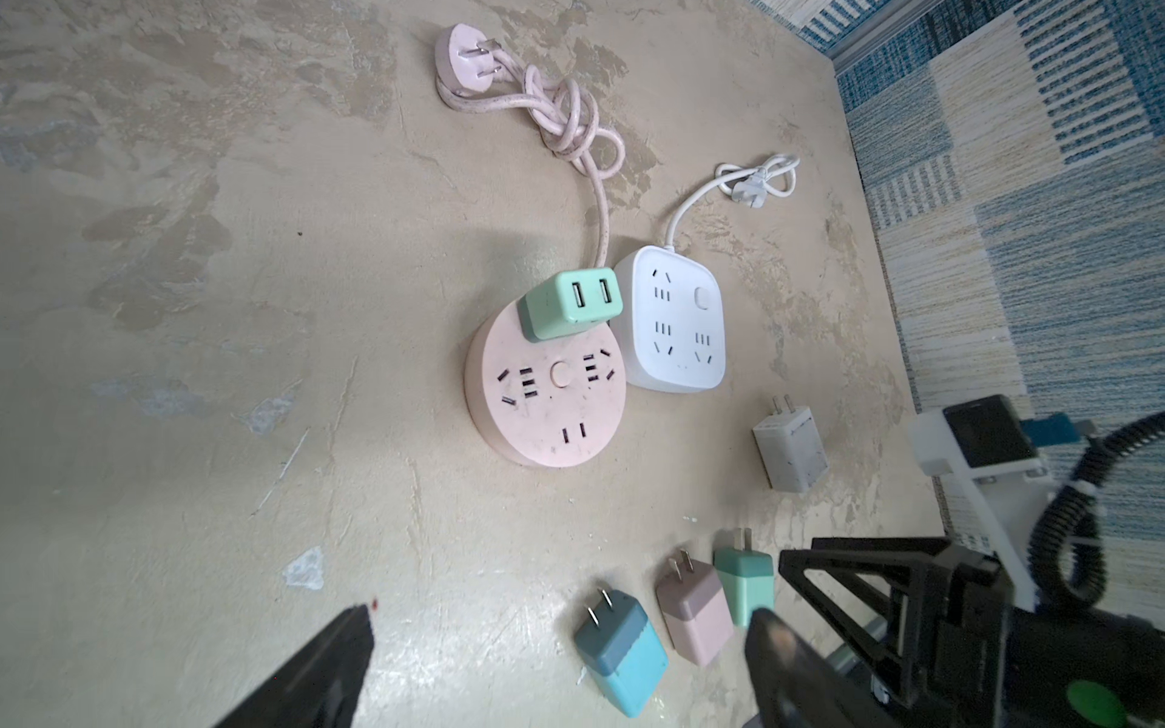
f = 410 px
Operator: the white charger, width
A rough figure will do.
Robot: 6 centimeters.
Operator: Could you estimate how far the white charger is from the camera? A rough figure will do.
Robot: 35 centimeters.
